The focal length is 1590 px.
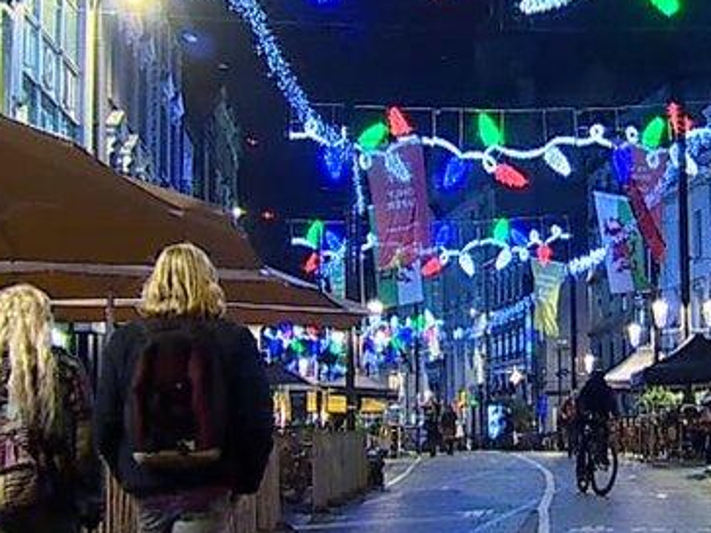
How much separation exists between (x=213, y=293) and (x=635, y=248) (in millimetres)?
48140

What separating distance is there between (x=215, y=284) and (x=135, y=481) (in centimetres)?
91

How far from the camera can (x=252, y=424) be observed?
618 cm

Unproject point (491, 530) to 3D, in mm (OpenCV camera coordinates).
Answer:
(1445, 2804, 16876)

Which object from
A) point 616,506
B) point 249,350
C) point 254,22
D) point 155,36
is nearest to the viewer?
point 249,350

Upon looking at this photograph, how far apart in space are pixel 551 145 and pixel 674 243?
36367 millimetres

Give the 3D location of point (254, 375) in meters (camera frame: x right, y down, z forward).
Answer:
(-0.39, 0.43, 6.27)

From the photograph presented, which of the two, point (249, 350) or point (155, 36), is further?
point (155, 36)

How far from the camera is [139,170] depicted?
4177 cm

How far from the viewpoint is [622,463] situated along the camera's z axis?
4056 cm

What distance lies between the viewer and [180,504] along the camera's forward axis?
20.2 feet

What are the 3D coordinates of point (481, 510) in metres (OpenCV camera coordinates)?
(1.62, 3.13, 20.34)

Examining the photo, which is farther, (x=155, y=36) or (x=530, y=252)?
(x=530, y=252)

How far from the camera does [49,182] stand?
1049 centimetres

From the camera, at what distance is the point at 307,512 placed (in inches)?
794

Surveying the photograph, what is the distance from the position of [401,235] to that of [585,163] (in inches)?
1797

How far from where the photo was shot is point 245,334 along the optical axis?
20.8 feet

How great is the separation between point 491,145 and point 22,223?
20102mm

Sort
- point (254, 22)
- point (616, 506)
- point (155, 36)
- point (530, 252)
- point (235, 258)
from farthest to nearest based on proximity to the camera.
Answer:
point (530, 252), point (155, 36), point (254, 22), point (616, 506), point (235, 258)

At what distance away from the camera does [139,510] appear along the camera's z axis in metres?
6.32

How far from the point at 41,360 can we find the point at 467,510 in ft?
46.6

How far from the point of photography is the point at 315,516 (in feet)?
64.4
